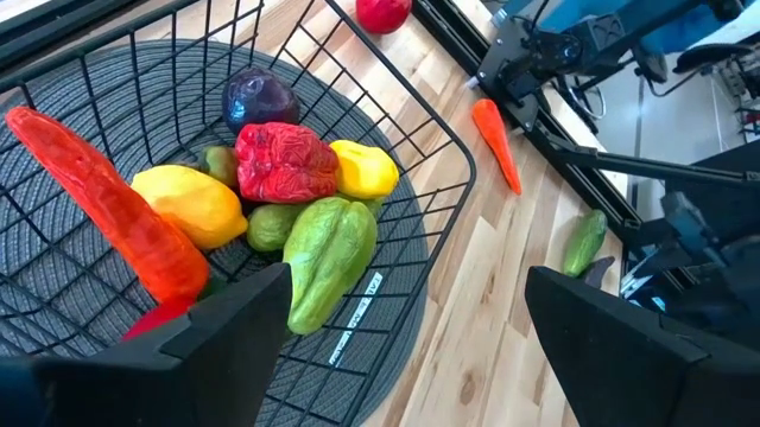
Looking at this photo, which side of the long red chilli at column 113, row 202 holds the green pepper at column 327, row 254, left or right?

right

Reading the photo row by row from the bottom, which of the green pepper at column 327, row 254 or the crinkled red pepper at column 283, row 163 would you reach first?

the green pepper

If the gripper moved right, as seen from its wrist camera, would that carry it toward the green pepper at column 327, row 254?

no

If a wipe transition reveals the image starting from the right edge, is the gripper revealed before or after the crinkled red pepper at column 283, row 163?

before

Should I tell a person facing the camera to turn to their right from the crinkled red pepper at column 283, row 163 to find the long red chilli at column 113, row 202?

yes

